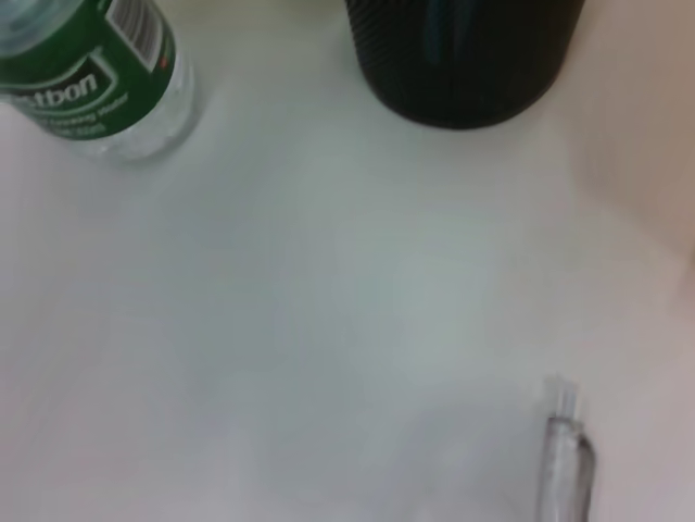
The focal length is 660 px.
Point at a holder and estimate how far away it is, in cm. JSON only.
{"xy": [467, 54], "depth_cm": 19.6}
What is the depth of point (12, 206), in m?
0.257
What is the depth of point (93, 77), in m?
0.197
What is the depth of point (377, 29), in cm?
20.0
